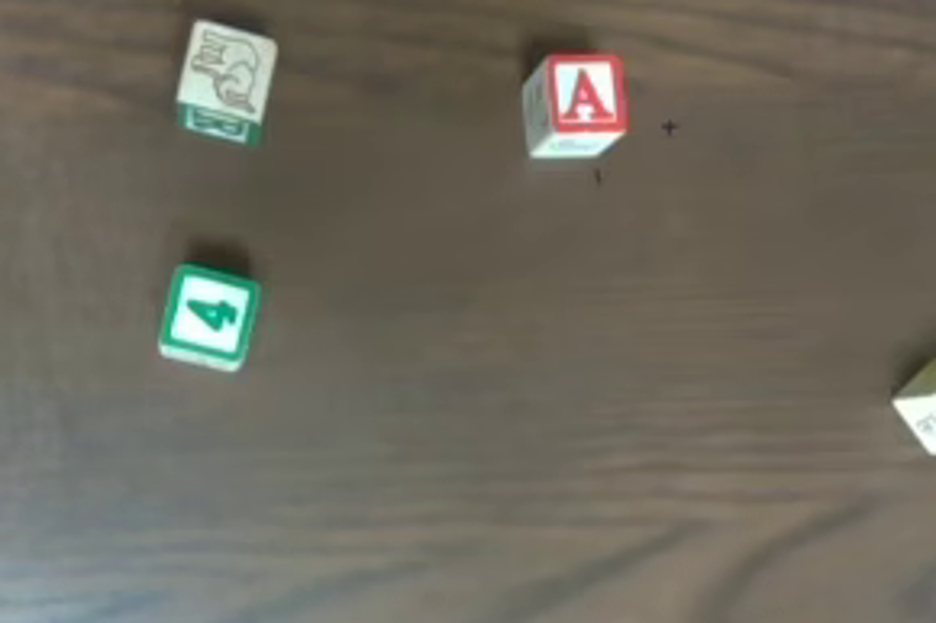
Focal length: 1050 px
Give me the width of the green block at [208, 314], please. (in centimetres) The span of the green block at [208, 314] from edge to edge is 3.0 centimetres.
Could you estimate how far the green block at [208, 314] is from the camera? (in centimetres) The range from the camera to the green block at [208, 314] is 36.3 centimetres.
